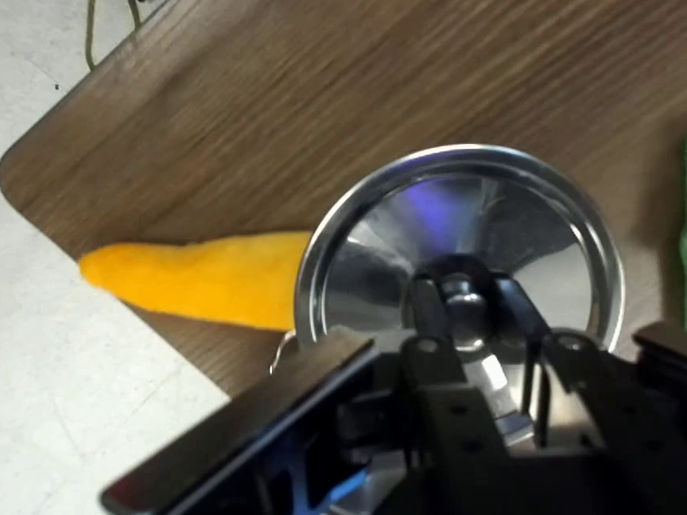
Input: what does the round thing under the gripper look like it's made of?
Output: it looks like shiny metal, maybe with some glass in the middle.
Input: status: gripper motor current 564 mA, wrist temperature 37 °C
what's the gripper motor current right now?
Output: the gripper motor current is 564 mA.
Input: Which sits further from the lens, pixel <22, 186> or the round silver lid at <421, 197>?
Output: pixel <22, 186>
Input: between pixel <673, 508> and pixel <510, 131> which is further from camera
Output: pixel <510, 131>
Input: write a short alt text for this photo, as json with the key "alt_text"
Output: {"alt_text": "a robot gripper over a shiny round lid, next to a yellow-orange object on a wooden table"}
Input: does pixel <323, 21> exceed 30 centimeters in distance from the camera
Output: no
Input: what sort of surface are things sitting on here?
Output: they're on a brown wood-grain tabletop with a rounded corner.
